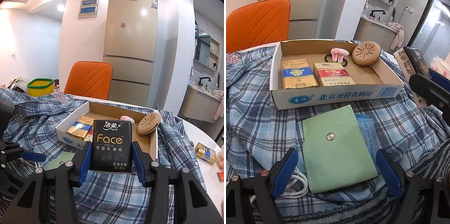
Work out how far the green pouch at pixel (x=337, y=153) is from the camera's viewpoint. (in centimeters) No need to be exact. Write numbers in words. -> eleven centimetres
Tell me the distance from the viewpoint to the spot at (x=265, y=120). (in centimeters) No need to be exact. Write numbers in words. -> fourteen centimetres
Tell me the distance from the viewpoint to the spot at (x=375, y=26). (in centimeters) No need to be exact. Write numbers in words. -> one hundred eight centimetres
